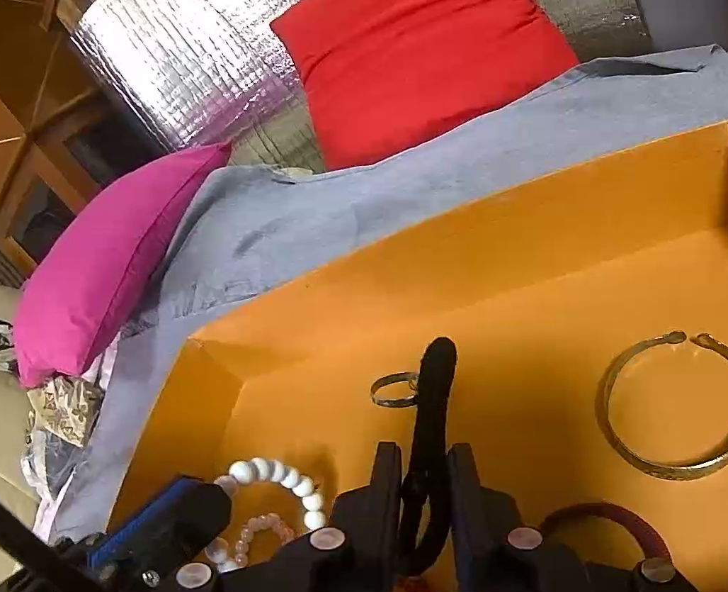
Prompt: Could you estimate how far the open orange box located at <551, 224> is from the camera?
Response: Roughly 194mm.

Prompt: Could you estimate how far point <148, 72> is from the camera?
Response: Roughly 764mm.

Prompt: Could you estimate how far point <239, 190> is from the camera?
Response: Roughly 546mm.

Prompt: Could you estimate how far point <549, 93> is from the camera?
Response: Roughly 417mm.

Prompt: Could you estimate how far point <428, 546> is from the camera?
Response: Roughly 100mm.

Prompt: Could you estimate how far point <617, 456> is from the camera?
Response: Roughly 131mm.

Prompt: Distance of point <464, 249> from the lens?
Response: Roughly 214mm.

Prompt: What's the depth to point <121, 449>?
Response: Roughly 410mm.

